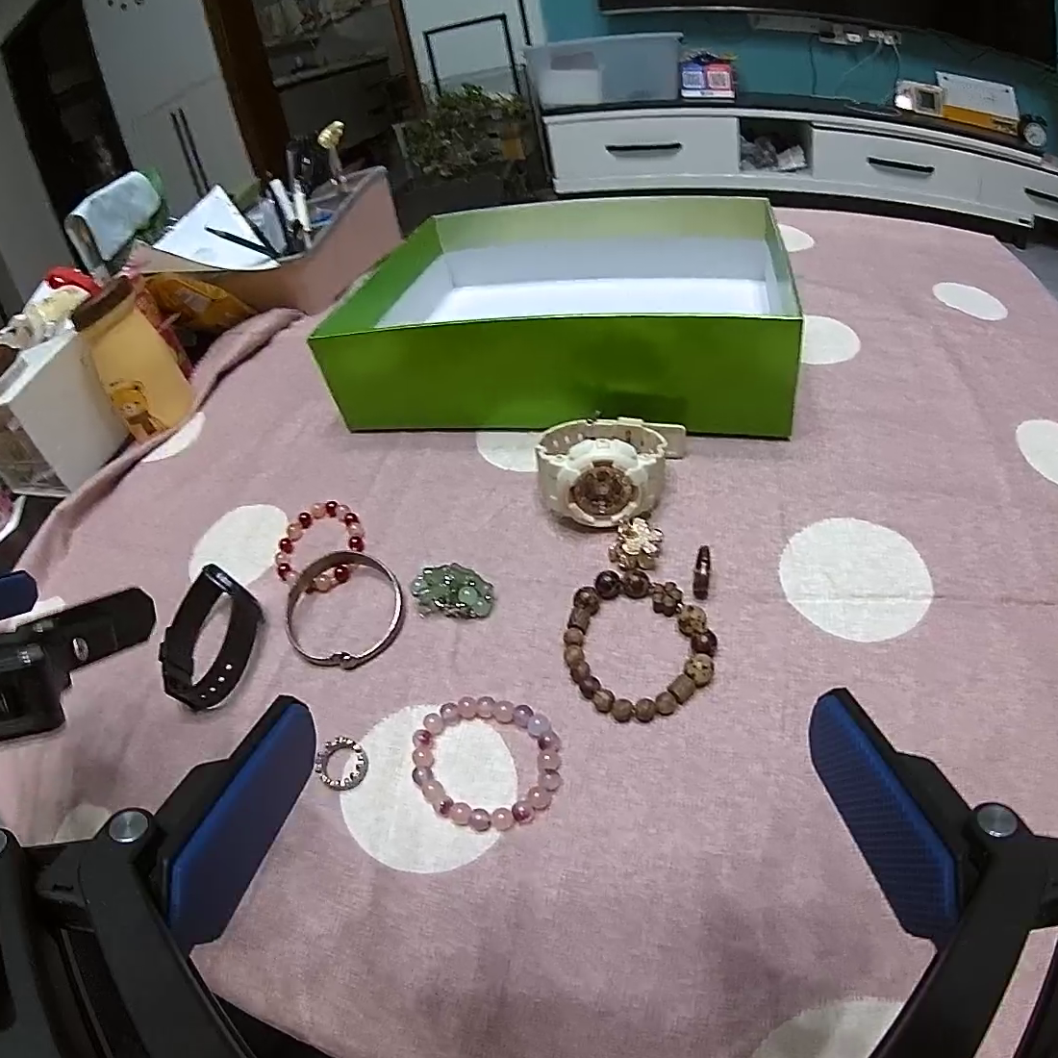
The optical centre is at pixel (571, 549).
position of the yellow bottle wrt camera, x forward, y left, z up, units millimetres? (387, 348, 123)
